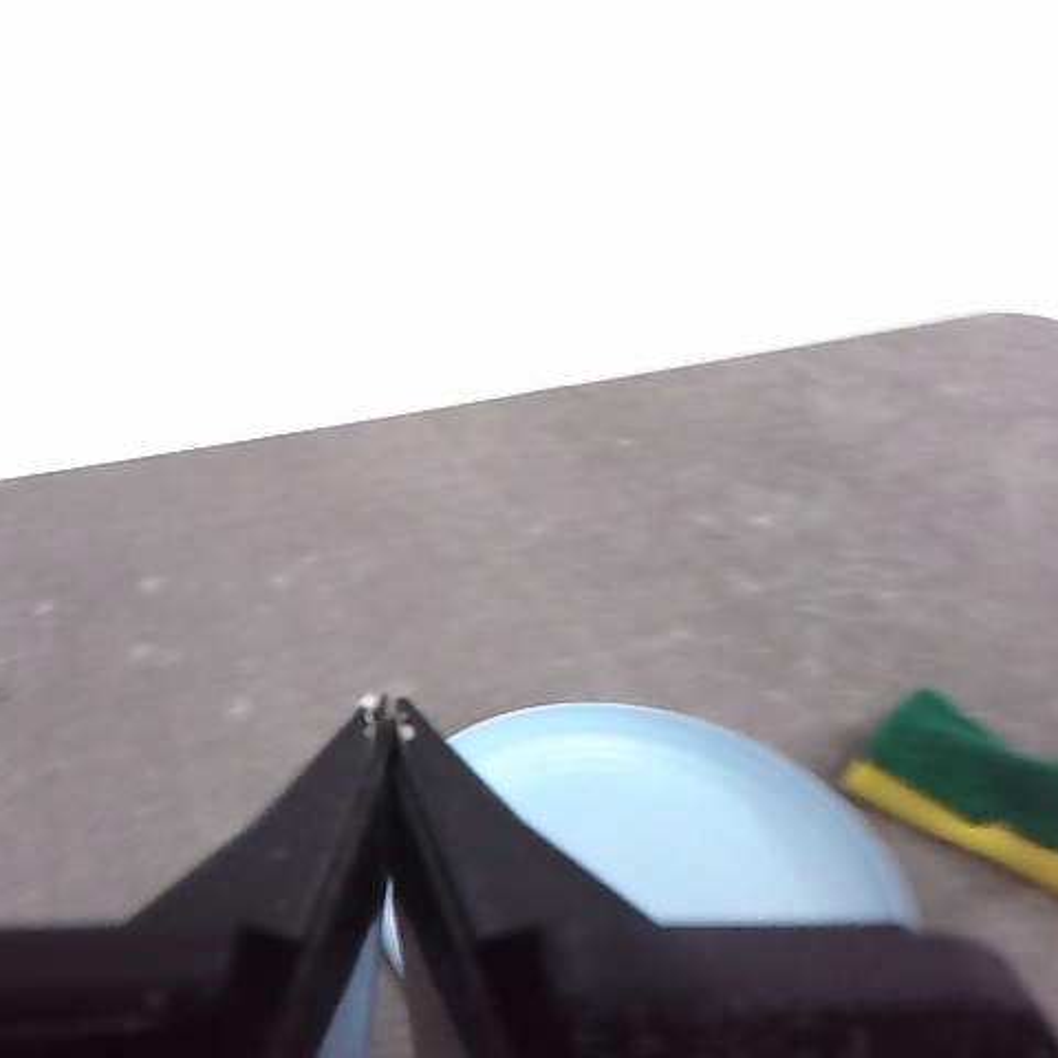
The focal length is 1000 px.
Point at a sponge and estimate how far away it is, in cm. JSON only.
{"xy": [968, 787], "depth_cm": 42.2}
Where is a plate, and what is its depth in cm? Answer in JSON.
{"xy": [668, 812], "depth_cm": 44.3}
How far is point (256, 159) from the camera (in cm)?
71.1
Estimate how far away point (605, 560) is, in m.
0.640
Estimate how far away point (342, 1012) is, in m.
0.093
